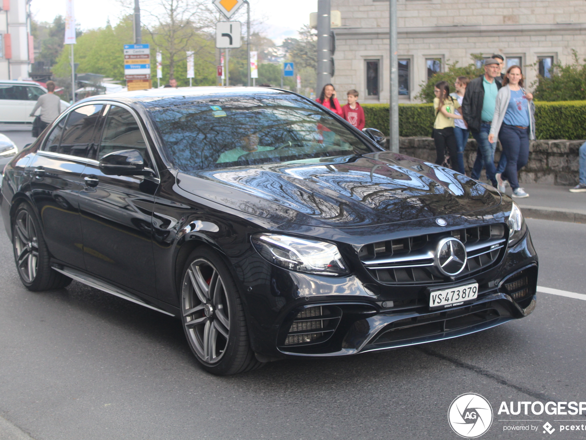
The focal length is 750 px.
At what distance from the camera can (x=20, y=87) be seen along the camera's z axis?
86.6ft

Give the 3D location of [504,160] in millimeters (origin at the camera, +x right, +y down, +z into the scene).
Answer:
(3161, -886, 11287)

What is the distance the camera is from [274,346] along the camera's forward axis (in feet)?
12.4

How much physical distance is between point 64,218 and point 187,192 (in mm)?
1626

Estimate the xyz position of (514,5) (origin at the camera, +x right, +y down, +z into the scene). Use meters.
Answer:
(8.21, -7.93, 27.91)

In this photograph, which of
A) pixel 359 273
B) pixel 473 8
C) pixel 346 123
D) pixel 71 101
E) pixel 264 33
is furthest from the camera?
pixel 264 33

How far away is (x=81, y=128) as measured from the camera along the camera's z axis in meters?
5.76

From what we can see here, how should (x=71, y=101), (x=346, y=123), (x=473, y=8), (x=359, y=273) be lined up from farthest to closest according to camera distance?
(x=71, y=101)
(x=473, y=8)
(x=346, y=123)
(x=359, y=273)

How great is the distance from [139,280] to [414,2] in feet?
82.6

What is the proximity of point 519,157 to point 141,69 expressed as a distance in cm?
1360

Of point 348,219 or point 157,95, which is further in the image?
point 157,95

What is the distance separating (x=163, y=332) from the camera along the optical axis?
16.7ft

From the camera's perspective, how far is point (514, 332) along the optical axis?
4.83 meters

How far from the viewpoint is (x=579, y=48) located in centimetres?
2803

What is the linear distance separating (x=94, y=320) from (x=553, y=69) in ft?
41.3

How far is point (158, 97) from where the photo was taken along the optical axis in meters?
5.29

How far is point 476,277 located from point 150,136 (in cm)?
223

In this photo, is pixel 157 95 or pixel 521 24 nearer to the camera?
pixel 157 95

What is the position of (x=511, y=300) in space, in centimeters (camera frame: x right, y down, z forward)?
(121, 44, 417)

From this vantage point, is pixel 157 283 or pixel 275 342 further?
pixel 157 283

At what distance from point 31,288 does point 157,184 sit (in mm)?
2310

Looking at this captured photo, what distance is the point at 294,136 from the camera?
520 cm

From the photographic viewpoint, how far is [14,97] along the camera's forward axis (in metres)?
26.2
